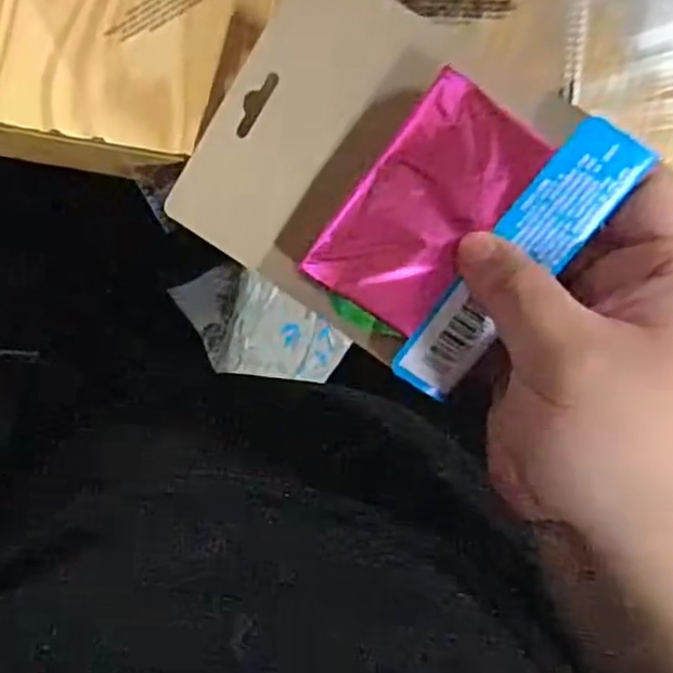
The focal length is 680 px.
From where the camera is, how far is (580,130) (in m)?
0.281

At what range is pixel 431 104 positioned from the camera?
284mm

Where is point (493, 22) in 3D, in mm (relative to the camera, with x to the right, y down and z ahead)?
(57, -127, 330)

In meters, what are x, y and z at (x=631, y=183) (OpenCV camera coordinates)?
(0.098, -0.051, 0.289)

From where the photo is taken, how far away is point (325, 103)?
303 mm

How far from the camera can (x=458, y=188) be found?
11.45 inches

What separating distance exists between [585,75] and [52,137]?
0.227m

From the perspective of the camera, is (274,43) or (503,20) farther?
(503,20)

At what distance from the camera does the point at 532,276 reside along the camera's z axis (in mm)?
275

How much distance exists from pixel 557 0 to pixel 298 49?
11.2 cm

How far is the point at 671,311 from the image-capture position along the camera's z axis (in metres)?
0.271

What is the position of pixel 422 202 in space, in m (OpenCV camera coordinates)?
(0.027, -0.050, 0.293)

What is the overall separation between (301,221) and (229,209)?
32mm

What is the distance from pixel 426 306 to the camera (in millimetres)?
299

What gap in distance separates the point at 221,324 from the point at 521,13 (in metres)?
0.745

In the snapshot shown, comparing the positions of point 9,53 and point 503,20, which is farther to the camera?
point 503,20

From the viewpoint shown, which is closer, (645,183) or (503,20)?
(645,183)

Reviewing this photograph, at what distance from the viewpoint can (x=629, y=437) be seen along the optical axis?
263mm

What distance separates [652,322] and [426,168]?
9.7 cm

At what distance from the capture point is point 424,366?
300 millimetres

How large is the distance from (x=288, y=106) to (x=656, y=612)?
0.245 metres
